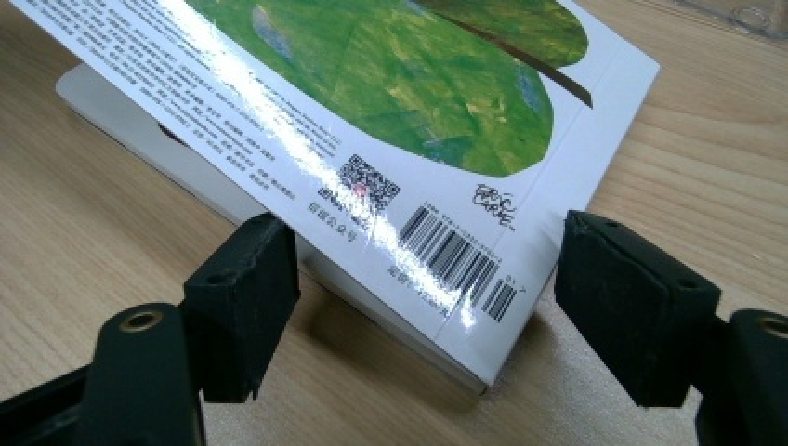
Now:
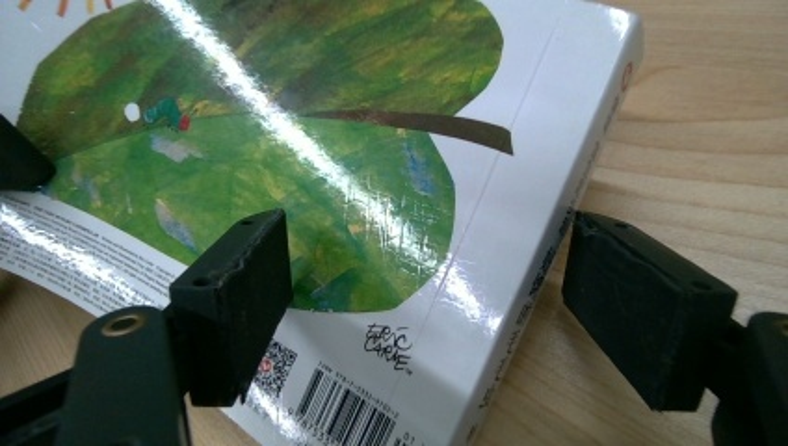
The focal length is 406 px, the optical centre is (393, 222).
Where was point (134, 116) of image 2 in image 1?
out of view
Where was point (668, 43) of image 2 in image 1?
[653, 46]
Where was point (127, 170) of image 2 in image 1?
out of view
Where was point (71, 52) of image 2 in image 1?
out of view
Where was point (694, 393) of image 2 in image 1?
on the gripper
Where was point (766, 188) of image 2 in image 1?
[720, 168]
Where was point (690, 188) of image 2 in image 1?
[669, 158]
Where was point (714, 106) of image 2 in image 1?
[686, 102]
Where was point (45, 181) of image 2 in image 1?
out of view
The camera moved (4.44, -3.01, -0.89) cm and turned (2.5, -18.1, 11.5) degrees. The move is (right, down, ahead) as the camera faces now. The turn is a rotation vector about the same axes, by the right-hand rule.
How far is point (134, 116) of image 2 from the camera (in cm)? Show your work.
Match in image 1: out of view, so can't triangulate
Depth by eye ≈ 11.5 cm
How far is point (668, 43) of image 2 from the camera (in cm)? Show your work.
Match in image 1: (653, 46)
Lens distortion: small
With the camera's turn undone = (653, 46) rotated by (-2.5, 18.1, -11.5) degrees = (820, -58)
Shift in x = 820 − 668 = 152 px
Pixels from centre = 820 − 393 = 427 px
Depth = (focal length × move right − pixels from centre × move ahead) ÷ shift = (406 × 4.44 − 427 × (-0.89)) ÷ 152 = (1802.64 − (-380.03)) ÷ 152 = 2182.67 ÷ 152 = 14.4 cm
